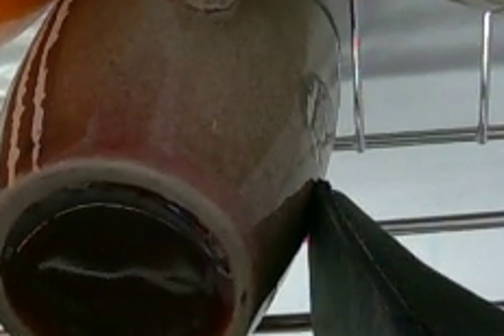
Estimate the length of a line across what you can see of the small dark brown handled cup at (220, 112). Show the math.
Real span: about 5.5 cm
Edge pixels: (41, 30), (326, 161)
Apparent span = sqrt((326 - 41)^2 + (161 - 30)^2) = 314 px
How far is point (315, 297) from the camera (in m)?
0.135
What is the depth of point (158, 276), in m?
0.127
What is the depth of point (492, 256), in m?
0.251
